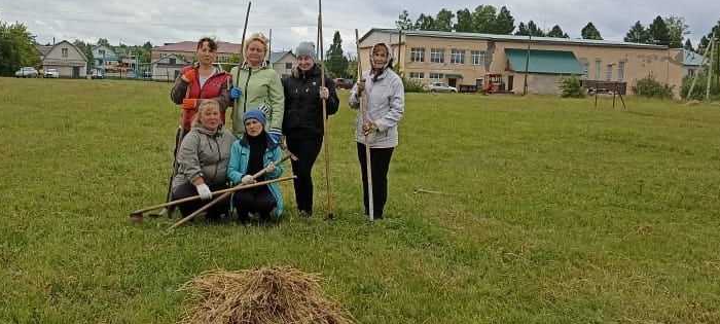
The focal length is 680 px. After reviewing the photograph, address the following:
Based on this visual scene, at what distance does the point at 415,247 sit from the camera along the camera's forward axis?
6236 mm

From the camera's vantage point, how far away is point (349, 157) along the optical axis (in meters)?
12.1

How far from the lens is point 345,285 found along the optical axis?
5.01m

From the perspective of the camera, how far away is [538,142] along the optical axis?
15.4m

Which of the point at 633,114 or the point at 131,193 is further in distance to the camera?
the point at 633,114

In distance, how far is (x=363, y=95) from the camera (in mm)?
6943

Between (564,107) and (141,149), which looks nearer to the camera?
(141,149)

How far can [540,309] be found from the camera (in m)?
4.80

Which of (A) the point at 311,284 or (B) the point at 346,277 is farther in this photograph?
(B) the point at 346,277

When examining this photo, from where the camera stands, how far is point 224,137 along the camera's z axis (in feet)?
21.1

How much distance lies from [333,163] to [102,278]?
21.9 ft

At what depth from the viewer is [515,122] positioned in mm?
20826

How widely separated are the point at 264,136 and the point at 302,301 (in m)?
3.43

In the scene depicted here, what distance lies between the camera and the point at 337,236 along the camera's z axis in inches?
250

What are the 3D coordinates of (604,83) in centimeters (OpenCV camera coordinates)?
(1861, -602, 5343)

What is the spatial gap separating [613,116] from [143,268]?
2376 centimetres

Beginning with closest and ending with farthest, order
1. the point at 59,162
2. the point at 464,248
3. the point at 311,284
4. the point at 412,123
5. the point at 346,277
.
the point at 311,284
the point at 346,277
the point at 464,248
the point at 59,162
the point at 412,123

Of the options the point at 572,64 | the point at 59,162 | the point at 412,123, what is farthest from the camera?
the point at 572,64

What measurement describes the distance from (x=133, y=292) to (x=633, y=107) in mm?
34206

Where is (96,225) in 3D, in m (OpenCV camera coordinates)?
(-2.54, 0.61, 6.38)

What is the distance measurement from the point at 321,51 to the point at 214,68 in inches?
44.9

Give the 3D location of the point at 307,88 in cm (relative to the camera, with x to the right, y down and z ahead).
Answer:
(-52, -72, 661)

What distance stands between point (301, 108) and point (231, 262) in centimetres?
192
